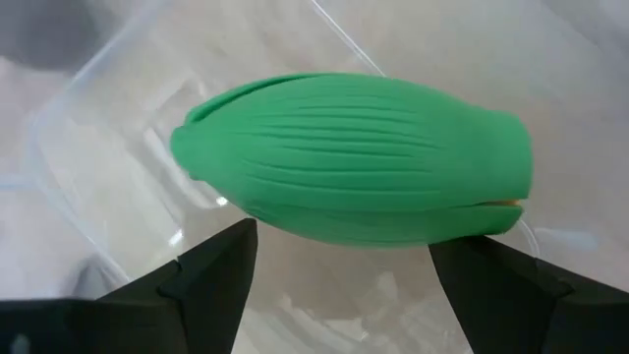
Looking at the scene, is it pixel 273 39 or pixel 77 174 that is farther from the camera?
pixel 77 174

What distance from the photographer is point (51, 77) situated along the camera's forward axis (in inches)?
7.35

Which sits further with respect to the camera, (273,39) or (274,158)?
(273,39)

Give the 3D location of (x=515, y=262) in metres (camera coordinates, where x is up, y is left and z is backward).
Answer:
(-0.019, -0.046, -0.073)

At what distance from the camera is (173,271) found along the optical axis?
0.224ft

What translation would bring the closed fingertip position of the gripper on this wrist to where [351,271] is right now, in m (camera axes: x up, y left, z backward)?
(-0.019, -0.004, -0.023)

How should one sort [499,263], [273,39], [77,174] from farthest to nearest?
[77,174] > [273,39] > [499,263]

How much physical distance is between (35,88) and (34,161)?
45 mm

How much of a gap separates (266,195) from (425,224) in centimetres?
4.0

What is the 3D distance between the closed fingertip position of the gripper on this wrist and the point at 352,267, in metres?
0.030

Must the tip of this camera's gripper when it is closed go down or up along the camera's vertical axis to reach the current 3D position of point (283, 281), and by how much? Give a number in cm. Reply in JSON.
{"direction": "down", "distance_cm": 2.5}

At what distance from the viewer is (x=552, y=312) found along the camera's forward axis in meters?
0.059

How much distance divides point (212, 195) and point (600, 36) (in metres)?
0.172

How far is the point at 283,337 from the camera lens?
13.7 centimetres

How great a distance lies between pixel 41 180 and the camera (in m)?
0.180

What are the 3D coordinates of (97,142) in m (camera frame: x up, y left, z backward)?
(0.021, 0.120, -0.173)

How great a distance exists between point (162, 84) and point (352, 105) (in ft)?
0.427

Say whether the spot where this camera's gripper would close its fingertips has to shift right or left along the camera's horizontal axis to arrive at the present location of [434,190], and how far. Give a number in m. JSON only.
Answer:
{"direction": "right", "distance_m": 0.018}

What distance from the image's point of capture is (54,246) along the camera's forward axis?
17.2cm

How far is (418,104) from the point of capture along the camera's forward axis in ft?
0.259

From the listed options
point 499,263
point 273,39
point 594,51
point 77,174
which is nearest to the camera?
point 499,263

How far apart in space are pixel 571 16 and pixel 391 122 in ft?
0.351

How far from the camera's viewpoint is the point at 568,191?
11.7cm

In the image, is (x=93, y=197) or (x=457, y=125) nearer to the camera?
(x=457, y=125)

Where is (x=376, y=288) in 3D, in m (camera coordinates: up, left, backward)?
(-0.044, -0.024, -0.130)

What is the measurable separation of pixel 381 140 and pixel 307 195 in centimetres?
2.2

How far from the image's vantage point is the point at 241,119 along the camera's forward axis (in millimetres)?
82
